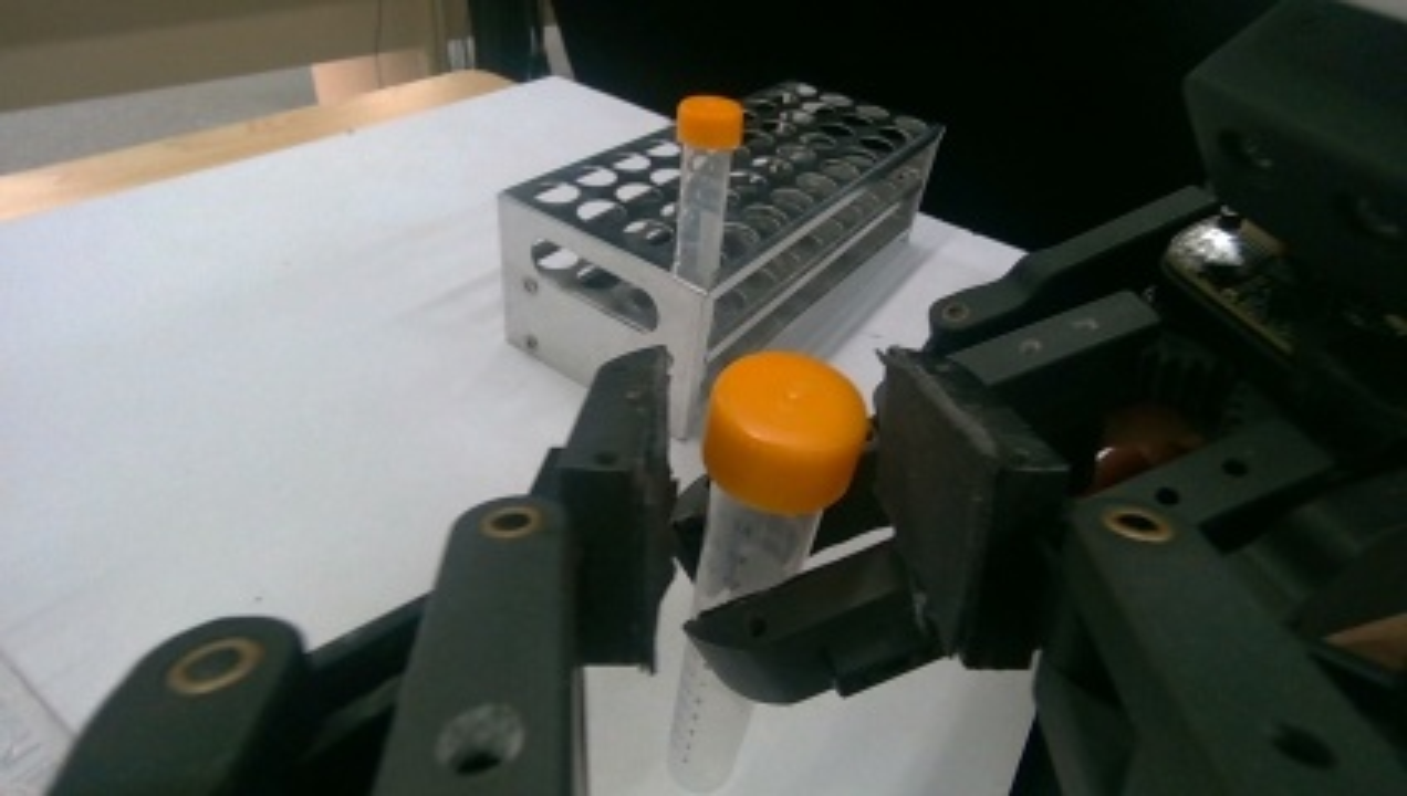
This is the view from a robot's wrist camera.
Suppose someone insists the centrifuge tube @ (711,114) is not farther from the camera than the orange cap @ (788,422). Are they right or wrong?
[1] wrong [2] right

1

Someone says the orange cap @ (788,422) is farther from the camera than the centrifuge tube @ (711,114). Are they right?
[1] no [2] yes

1

